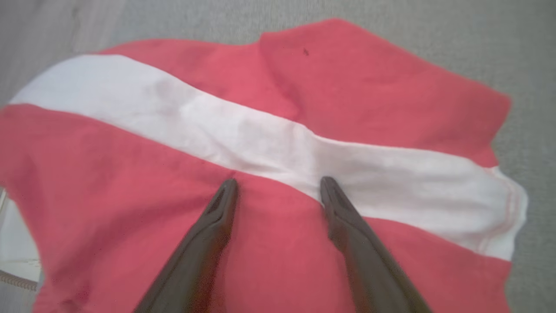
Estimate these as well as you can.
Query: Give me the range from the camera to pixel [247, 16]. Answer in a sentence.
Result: The depth is 14.1 cm.
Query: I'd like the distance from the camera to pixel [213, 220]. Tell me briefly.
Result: 7.8 cm or so.
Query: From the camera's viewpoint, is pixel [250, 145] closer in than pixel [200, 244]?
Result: nope
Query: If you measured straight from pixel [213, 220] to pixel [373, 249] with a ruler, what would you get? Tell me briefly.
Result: ~5.6 cm
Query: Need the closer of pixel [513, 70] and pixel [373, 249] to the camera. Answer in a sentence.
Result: Pretty sure it's pixel [373, 249].
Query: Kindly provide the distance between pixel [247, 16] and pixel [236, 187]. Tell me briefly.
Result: Estimated: 11.9 cm.
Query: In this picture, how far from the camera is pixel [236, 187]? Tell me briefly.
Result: 9.8 cm, roughly.
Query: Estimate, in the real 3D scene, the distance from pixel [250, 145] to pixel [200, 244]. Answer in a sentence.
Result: I get 5.0 cm.
